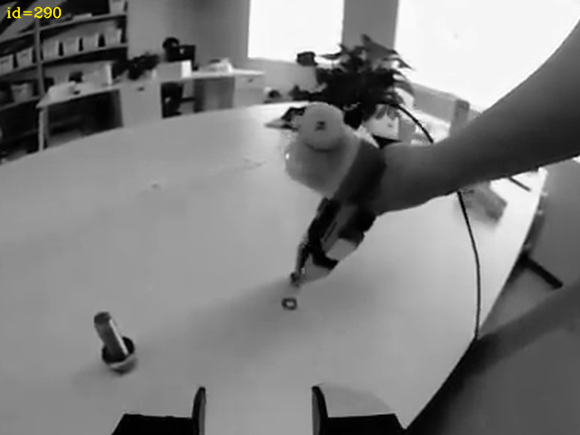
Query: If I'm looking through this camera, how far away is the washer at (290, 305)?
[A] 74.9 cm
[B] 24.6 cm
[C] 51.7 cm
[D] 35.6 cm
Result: D
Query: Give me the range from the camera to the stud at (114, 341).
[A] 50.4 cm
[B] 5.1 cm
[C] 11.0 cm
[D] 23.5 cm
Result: D
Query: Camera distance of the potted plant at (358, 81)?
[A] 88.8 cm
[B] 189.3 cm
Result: A
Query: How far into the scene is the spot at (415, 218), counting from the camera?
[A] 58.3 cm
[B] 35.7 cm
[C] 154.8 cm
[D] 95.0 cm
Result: A
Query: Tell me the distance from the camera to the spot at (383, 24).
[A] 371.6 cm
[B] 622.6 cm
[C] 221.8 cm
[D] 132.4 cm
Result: C
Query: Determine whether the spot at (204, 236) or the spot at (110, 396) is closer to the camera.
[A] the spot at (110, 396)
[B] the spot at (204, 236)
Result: A
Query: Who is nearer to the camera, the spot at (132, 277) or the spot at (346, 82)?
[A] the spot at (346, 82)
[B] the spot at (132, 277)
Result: B
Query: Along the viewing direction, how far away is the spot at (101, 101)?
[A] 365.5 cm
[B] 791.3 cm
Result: A
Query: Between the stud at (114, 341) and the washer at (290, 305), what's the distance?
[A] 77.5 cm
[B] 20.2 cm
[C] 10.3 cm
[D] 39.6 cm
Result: B
